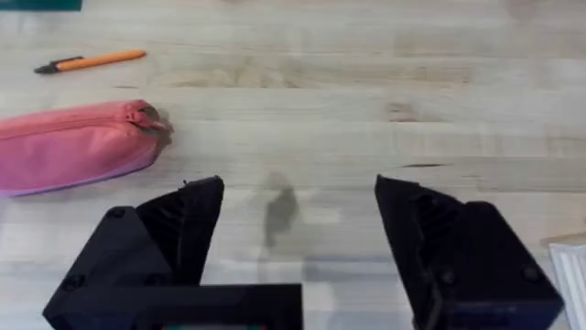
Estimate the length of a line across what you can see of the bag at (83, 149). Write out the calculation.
Real size: about 9.4 cm
Edges: (76, 106), (89, 182)
Size in the image = sqrt((89 - 76)^2 + (182 - 106)^2) = 77 px
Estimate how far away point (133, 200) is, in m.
0.43
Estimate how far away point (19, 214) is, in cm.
42.5
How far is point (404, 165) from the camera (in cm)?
43.4
